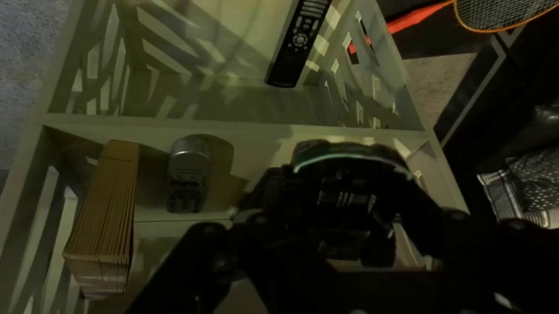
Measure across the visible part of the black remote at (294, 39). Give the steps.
Real size ≈ 5.8 cm
Edges: (284, 35), (312, 47)
Size in pixels = √((312 - 284)² + (47 - 35)²) = 30 px
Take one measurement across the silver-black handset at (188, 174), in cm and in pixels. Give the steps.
Real size ≈ 4.2 cm
Edges: (167, 174), (210, 174)
Size in pixels = 210 - 167 = 43 px
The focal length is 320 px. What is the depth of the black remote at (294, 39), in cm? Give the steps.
Depth = focal length · real size / size in pixels = 320 · 5.8 / 30 = 61.9 cm
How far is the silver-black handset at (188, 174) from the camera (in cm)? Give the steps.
Depth = focal length · real size / size in pixels = 320 · 4.2 / 43 = 31.3 cm
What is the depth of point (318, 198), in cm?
15.7
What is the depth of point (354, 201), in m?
0.158
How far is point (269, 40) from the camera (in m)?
0.609
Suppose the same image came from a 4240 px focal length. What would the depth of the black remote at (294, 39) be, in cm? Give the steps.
Depth = focal length · real size / size in pixels = 4240 · 5.8 / 30 = 819.7 cm
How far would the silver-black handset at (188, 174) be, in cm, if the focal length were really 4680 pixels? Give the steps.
Depth = focal length · real size / size in pixels = 4680 · 4.2 / 43 = 457.1 cm
